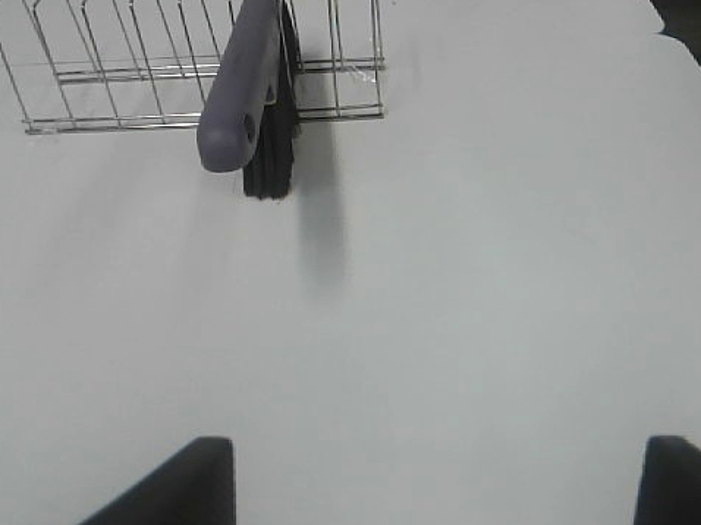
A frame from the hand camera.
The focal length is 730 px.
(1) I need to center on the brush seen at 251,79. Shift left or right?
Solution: Left
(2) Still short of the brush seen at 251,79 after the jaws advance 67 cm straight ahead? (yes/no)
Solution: No
